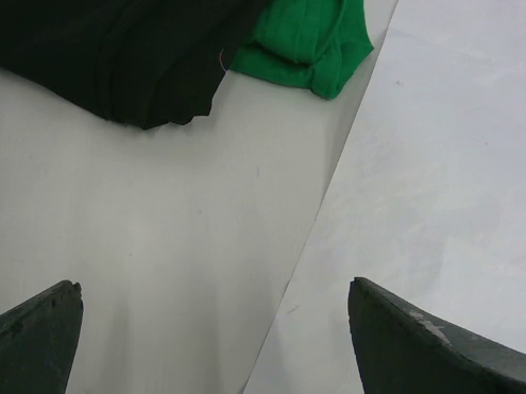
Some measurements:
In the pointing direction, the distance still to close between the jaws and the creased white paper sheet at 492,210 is 7.1 cm.
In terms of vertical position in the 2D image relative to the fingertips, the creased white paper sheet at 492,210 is further up.
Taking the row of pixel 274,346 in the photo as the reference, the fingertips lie above it.
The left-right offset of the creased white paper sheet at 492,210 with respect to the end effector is 13.7 cm right.
